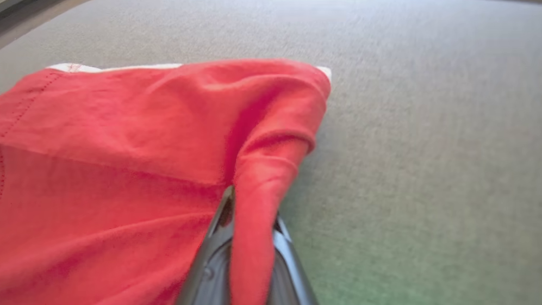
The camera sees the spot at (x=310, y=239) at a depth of 12.2 cm.
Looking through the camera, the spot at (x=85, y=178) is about 11.2 cm away.
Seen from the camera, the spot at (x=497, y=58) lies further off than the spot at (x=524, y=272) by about 8.5 cm.
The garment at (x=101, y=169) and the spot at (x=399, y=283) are 13.2 cm apart.
